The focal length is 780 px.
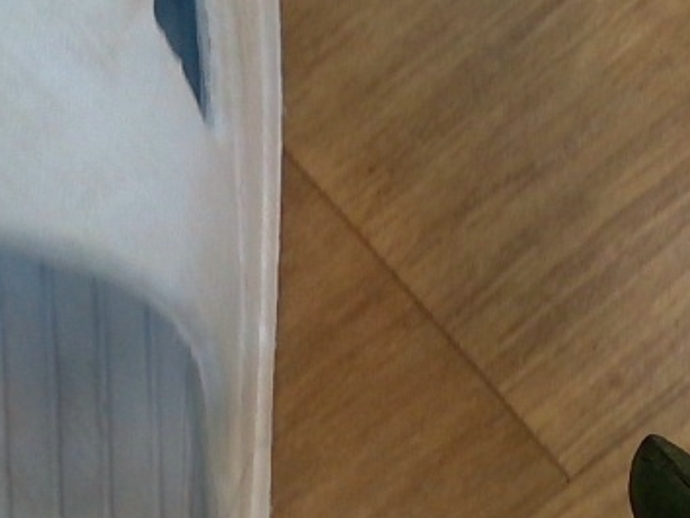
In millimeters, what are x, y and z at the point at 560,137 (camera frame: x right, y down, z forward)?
(36, -21, 138)

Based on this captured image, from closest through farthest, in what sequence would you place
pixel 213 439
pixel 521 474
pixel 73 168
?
pixel 73 168 → pixel 213 439 → pixel 521 474

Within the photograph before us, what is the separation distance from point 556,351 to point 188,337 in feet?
0.235

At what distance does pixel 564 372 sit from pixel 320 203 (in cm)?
5.1

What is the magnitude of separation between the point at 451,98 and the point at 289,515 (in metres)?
0.076

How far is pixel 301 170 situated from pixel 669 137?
0.064 metres

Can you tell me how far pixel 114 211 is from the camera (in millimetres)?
78

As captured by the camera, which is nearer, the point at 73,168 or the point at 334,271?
the point at 73,168

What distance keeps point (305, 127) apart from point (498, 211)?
0.117 feet

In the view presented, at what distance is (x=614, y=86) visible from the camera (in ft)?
0.458

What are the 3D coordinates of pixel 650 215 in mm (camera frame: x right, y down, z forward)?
(52, -7, 141)

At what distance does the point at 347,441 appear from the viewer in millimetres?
134

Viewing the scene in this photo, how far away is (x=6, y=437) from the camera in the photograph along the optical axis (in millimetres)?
123

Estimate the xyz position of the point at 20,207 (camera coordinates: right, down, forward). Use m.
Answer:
(-0.031, -0.005, 0.070)

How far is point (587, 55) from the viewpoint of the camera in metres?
0.139

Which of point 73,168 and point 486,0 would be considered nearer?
point 73,168

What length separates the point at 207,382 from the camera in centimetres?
10.3

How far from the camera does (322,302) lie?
0.132m

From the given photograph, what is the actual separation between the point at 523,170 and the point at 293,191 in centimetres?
3.9

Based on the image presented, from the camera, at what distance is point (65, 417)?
124mm

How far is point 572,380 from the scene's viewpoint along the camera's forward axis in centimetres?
13.9

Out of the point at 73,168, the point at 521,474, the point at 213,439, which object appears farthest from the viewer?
the point at 521,474
